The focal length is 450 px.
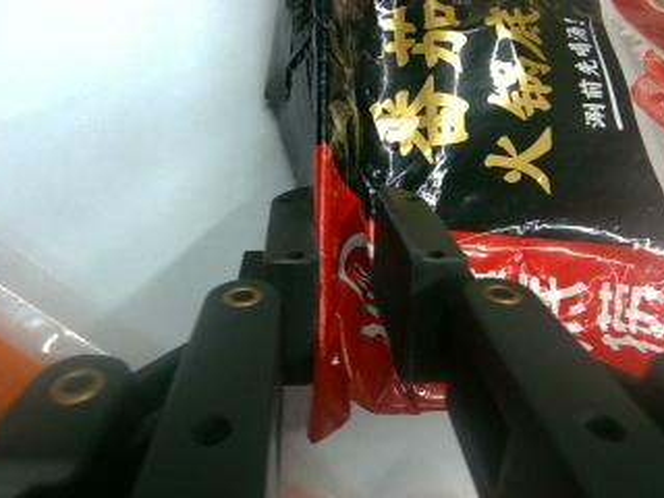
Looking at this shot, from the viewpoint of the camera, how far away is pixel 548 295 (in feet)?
0.351

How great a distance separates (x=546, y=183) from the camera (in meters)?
0.113

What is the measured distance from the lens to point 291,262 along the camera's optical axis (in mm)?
71

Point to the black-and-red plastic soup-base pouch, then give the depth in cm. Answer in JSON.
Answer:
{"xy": [501, 156], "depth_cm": 11.4}

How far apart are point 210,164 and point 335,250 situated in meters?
0.046

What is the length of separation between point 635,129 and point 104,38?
13.9cm

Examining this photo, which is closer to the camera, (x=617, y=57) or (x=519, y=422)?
(x=519, y=422)

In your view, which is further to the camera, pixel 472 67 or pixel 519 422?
pixel 472 67

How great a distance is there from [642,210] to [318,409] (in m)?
0.094

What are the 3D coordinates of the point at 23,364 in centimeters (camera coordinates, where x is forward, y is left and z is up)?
(8.4, 5.9, -2.2)

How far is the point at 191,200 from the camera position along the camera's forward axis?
10.8 cm

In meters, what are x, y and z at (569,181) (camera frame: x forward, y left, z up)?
(0.114, -0.059, 0.017)

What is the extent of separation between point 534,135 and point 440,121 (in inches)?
0.97

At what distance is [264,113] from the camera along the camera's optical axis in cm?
12.2

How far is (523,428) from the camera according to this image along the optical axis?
52 millimetres

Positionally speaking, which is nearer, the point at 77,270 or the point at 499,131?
the point at 77,270

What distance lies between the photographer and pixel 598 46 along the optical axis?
0.423ft

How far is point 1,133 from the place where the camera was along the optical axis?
0.098 metres
